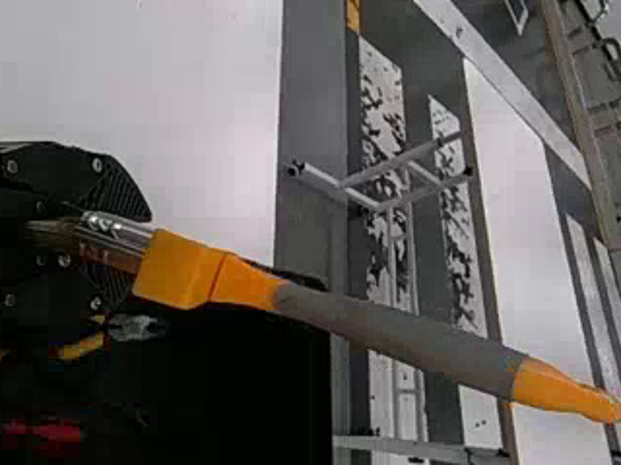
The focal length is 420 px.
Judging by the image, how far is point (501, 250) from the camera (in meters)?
1.076

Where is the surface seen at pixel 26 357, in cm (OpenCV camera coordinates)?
(-21.6, 9.6, 30.4)

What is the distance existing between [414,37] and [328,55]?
43.45 inches

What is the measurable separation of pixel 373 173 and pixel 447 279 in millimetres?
1027

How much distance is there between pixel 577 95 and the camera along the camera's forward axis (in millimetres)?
5909

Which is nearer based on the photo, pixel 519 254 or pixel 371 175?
pixel 519 254

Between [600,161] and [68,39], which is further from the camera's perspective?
[600,161]

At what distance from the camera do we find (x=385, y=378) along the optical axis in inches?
70.99

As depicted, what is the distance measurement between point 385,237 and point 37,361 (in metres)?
1.855

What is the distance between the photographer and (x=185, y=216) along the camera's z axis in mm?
450

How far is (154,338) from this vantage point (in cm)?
38.5

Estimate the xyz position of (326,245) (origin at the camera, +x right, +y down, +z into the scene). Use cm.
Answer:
(6.3, 5.3, 176.2)

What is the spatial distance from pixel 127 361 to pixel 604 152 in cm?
748.8

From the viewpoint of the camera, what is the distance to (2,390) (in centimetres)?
28.6

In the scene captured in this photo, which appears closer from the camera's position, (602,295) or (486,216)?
(486,216)

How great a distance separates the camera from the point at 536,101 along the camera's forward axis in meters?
4.871

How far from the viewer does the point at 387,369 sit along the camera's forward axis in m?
1.829
